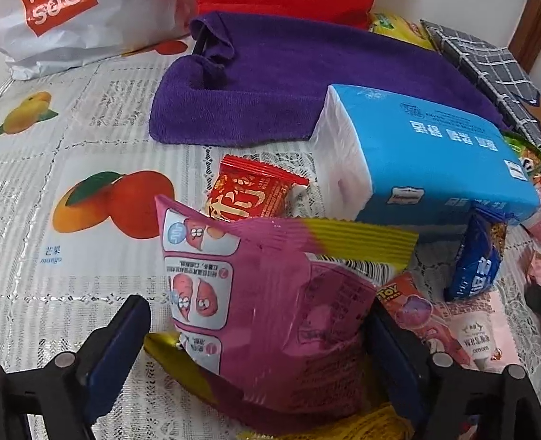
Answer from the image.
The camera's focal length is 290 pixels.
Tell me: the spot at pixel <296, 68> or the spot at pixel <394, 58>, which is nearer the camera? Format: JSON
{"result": "spot at pixel <296, 68>"}
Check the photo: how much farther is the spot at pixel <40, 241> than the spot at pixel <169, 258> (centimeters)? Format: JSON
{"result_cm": 4.7}
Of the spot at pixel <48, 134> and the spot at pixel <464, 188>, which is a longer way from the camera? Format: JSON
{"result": "spot at pixel <48, 134>"}
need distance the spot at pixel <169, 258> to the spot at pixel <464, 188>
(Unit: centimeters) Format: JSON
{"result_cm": 14.3}
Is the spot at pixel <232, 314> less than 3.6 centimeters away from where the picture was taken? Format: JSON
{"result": false}
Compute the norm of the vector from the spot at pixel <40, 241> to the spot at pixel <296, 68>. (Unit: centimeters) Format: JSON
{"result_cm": 28.0}
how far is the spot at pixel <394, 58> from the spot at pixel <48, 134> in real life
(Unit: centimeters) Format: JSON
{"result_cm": 41.1}
